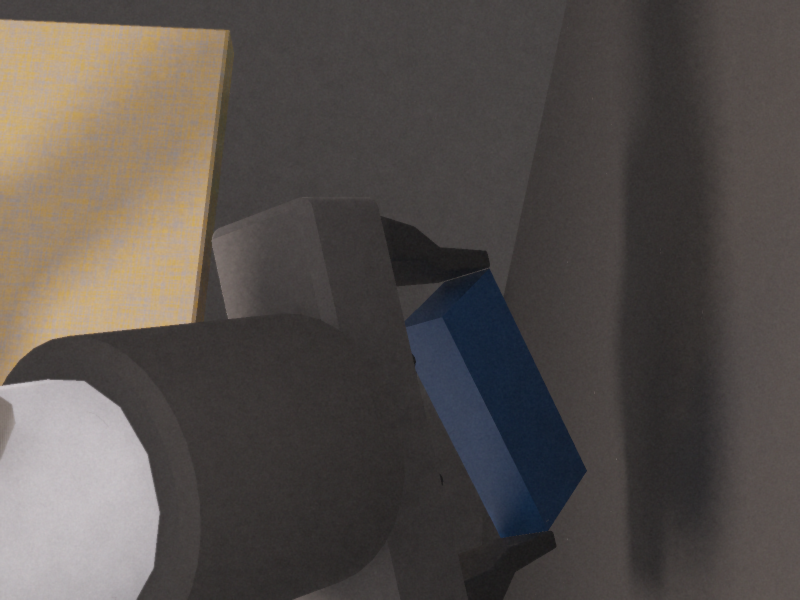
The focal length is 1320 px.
**Question:** How much farther away does point (458, 388) sit than point (351, 371)?
**Answer:** Approximately 8.5 cm.

**Question:** how far away is the block located at (494, 404) from the camera in this shot
**Answer:** Approximately 40.7 cm.

**Question:** what's the real distance point (458, 388) to the block located at (494, 404)
**Answer:** Approximately 1.2 cm.

**Question:** camera to point (695, 414) distance pls
**Answer:** Approximately 37.1 cm.

**Question:** Between point (398, 405) and point (351, 371), what's the distance?
**Answer:** Approximately 3.7 cm.

**Question:** Work out how far point (342, 60) is from point (675, 291).
**Answer:** Approximately 116.0 cm.

**Question:** Please tell me the depth of point (398, 405) as seen from the camera.
**Answer:** Approximately 35.2 cm.

